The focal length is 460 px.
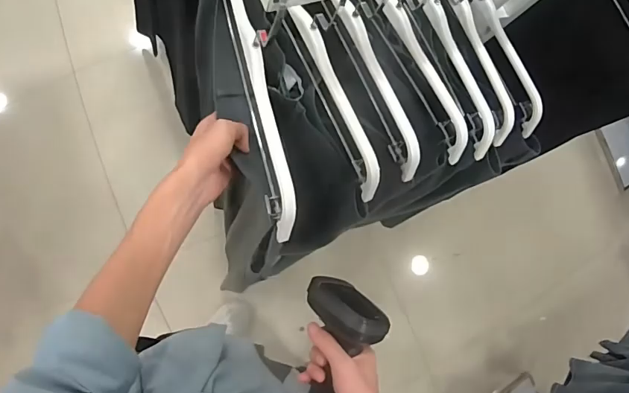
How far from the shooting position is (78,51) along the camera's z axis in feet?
5.155

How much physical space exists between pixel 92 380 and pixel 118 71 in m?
1.518

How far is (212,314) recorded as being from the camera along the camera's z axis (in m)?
1.523

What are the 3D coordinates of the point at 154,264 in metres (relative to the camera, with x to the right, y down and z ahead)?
(-0.160, 0.067, 0.437)

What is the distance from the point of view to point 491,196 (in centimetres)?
198.8

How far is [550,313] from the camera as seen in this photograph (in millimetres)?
1864

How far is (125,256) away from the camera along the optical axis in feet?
1.373

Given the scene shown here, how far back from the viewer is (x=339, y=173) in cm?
57.0

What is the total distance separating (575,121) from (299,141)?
1.465 feet

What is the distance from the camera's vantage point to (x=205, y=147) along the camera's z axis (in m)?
0.468

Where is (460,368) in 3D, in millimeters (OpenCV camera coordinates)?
(581, 683, 1676)

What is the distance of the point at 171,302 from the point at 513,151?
127.6 centimetres

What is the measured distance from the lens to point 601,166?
7.038 ft

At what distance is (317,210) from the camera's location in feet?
1.921

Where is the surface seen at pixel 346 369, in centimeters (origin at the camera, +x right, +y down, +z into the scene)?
(3.2, 17.7, 44.7)

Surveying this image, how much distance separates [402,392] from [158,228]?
4.781ft
